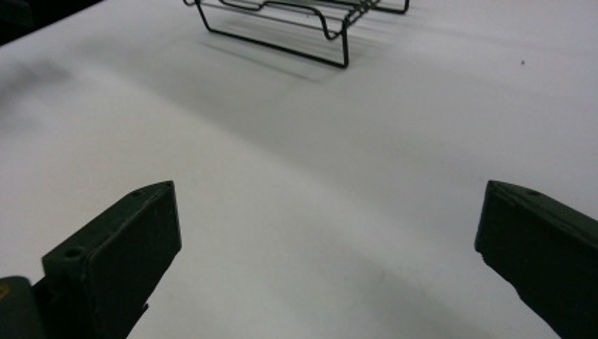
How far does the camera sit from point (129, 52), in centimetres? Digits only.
36.2

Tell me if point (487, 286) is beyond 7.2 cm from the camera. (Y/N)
Y

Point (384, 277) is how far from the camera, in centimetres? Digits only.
14.5

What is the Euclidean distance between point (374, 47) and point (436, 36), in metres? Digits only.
0.055

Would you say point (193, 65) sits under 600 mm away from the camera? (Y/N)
Y

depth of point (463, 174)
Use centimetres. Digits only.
17.5

